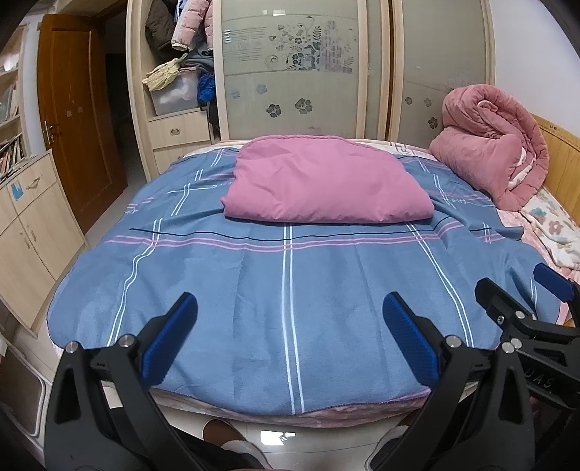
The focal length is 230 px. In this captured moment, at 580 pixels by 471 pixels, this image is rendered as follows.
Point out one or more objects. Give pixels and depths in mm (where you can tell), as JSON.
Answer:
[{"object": "rolled pink quilt", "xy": [491, 157]}, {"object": "door", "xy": [79, 117]}, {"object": "blue striped sheet", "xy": [289, 282], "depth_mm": 381}, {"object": "wardrobe", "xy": [307, 69], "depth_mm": 959}, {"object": "folded pink padded garment", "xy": [322, 183], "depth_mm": 531}]

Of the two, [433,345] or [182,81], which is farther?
[182,81]

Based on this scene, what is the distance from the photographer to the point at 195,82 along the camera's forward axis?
1.016 m

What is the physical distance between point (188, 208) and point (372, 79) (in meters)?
1.178

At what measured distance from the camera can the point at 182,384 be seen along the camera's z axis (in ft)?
0.794

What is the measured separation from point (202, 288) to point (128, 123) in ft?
10.952

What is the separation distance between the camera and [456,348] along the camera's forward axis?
0.056 m

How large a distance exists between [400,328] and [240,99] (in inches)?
50.60

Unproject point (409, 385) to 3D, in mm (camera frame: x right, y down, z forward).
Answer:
(180, 229, 250)

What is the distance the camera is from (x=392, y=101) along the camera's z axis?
3.456ft

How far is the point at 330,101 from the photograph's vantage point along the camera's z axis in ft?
3.513

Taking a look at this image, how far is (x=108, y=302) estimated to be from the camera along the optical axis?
1.019 feet

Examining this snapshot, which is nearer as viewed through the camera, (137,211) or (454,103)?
(137,211)

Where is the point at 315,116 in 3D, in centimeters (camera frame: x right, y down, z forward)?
(14.2, -65.9, 112.8)

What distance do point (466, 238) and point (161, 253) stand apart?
2.316ft

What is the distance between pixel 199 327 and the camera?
0.975 ft

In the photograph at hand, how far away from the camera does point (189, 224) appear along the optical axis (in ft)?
1.608

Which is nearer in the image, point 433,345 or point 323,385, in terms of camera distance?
point 433,345
